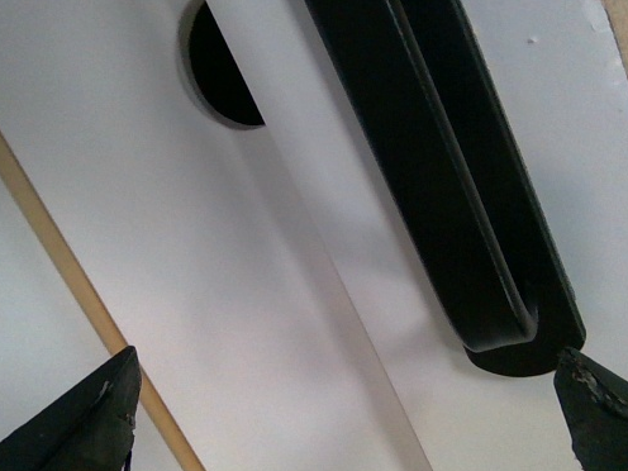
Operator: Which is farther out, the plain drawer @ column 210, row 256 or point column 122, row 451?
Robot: The plain drawer @ column 210, row 256 is further away.
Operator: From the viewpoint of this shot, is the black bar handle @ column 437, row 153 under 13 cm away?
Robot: Yep
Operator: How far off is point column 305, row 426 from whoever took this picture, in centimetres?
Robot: Looks like 17.8 cm.
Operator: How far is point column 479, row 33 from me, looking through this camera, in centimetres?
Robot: About 11.2 cm from the camera.
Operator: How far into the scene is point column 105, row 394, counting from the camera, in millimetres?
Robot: Looks like 82 mm.
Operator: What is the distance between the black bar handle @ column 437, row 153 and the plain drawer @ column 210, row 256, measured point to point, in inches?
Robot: Straight line: 3.5 in.
